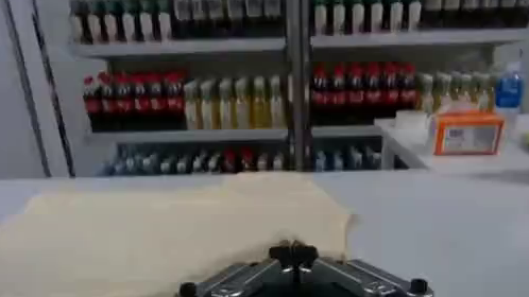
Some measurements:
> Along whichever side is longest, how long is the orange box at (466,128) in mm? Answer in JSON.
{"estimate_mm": 149}
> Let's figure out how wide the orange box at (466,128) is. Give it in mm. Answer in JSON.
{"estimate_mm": 106}
